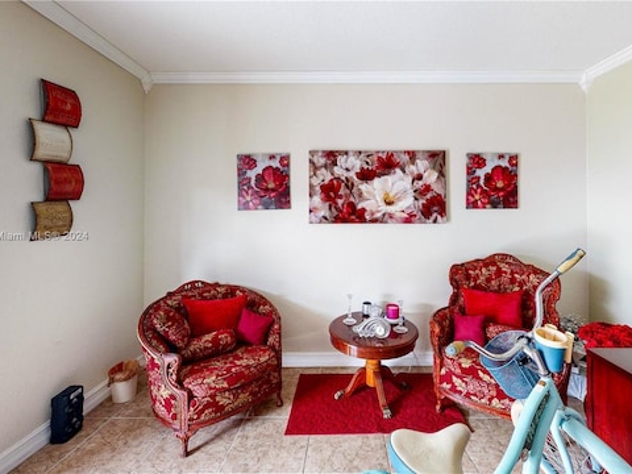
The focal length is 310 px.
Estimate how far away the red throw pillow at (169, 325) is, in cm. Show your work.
Endpoints: (156, 308), (188, 344)
Physical size ≈ 34.8 cm
Apparent size = √((188 - 156)² + (344 - 308)²) = 48 px
Distance from the camera = focal length × physical size / apparent size = 310 × 34.8 / 48 = 224.8 cm
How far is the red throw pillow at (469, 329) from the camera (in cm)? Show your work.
Endpoints: (453, 329), (485, 329)
Physical size ≈ 24.9 cm
Apparent size = 485 - 453 = 32 px
Distance from the camera = focal length × physical size / apparent size = 310 × 24.9 / 32 = 241.2 cm
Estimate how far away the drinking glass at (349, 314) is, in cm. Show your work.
Endpoints: (352, 294), (346, 325)
Physical size ≈ 28.5 cm
Apparent size = √((352 - 346)² + (325 - 294)²) = 32 px
Distance from the camera = focal length × physical size / apparent size = 310 × 28.5 / 32 = 276.1 cm
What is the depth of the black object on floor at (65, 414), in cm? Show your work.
Endpoints: (67, 386), (66, 442)
Physical size ≈ 38.2 cm
Apparent size = √((67 - 66)² + (442 - 386)²) = 56 px
Distance from the camera = focal length × physical size / apparent size = 310 × 38.2 / 56 = 211.5 cm
